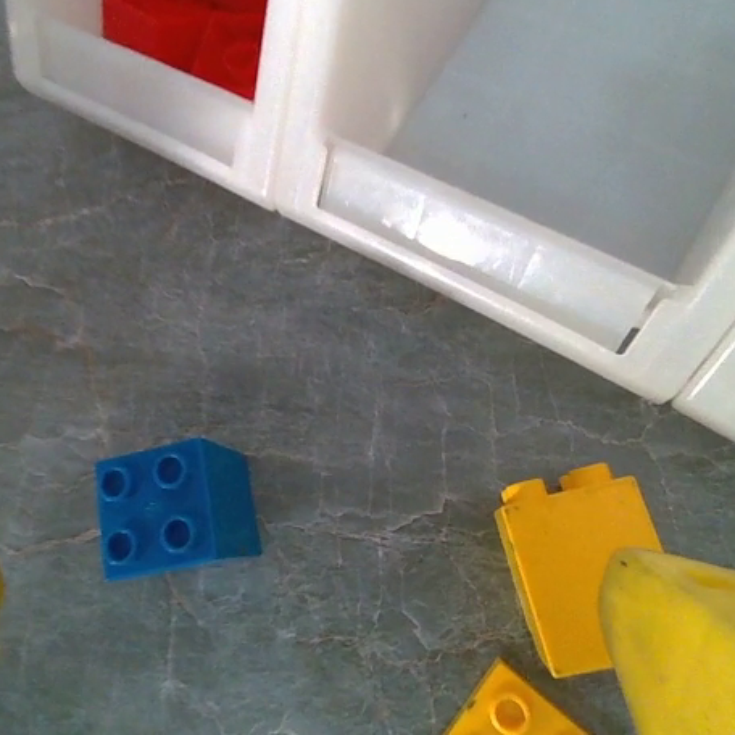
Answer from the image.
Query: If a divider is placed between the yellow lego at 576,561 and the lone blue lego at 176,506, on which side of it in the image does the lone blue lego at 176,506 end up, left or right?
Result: left
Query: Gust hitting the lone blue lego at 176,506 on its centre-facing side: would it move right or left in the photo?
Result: left
